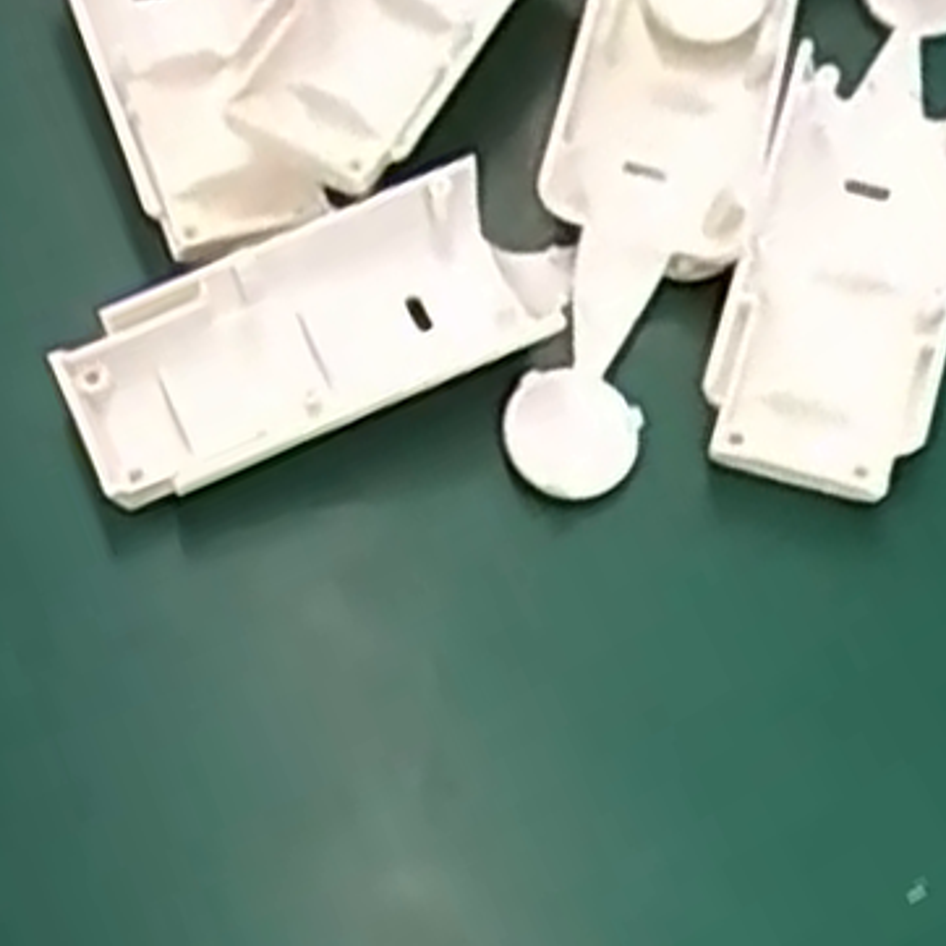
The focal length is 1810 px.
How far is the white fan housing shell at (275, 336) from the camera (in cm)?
33.0
